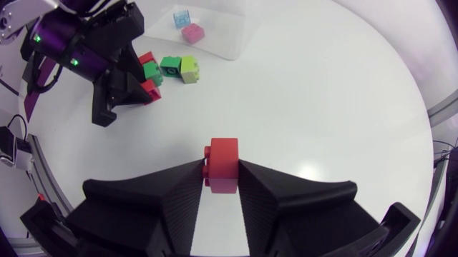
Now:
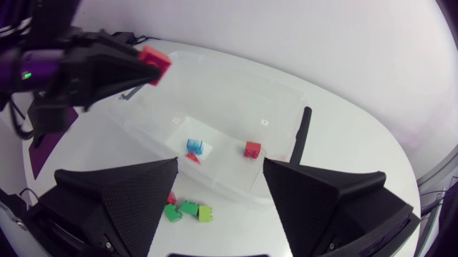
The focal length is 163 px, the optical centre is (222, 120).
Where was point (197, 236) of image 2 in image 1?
[179, 101]
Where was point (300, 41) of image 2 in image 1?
out of view
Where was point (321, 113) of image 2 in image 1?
[315, 5]
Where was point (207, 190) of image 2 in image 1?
[193, 52]
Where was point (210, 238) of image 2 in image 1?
[196, 101]
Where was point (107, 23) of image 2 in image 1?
out of view
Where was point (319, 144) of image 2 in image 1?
[315, 24]
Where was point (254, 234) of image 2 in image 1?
[251, 94]
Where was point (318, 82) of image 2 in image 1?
out of view
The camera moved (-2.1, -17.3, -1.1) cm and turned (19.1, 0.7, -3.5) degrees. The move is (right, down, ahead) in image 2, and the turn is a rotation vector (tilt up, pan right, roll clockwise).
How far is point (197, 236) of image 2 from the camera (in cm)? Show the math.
Match in image 1: (179, 101)
Lens distortion: too large to triangulate
Depth by eye ≈ 24.8 cm
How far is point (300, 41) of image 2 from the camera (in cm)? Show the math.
Match in image 1: out of view, so can't triangulate
Depth by eye ≈ 45.2 cm
